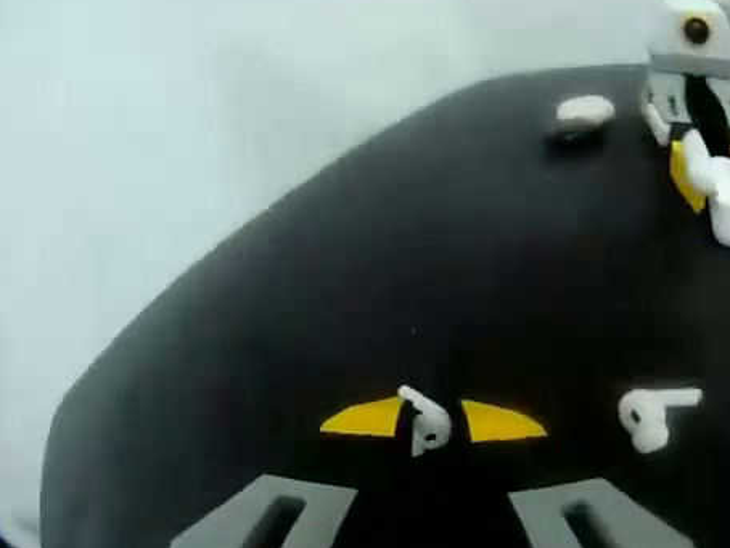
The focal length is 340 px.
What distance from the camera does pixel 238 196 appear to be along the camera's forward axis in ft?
1.709

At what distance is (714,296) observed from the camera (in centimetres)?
9.1

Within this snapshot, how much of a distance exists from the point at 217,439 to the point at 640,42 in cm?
85.3

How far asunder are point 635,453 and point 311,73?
634 millimetres

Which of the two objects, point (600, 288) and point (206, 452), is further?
point (206, 452)

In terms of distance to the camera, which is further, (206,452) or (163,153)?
(163,153)

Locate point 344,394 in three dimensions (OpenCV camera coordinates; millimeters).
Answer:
(-12, 61, 165)

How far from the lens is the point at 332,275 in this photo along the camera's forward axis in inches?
10.40

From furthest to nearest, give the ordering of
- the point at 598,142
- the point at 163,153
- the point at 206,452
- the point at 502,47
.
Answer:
1. the point at 502,47
2. the point at 163,153
3. the point at 598,142
4. the point at 206,452

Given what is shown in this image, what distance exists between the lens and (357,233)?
0.300 meters

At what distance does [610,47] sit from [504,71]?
287 mm

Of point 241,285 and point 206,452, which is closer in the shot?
point 206,452

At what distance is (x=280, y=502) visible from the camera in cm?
6.0

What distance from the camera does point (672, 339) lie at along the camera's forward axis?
3.71 inches

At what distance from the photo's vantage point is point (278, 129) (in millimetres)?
523

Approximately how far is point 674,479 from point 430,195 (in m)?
0.280

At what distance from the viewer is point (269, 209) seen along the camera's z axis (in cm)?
51.7

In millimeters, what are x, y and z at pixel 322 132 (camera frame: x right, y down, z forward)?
(-84, -248, 569)

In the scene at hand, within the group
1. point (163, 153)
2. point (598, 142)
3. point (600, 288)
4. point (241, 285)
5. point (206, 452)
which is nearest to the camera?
point (600, 288)

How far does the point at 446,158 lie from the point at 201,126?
375mm

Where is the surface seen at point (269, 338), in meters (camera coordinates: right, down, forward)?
(-0.069, 0.046, 0.235)

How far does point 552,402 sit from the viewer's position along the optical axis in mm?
110

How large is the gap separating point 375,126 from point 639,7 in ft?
1.984
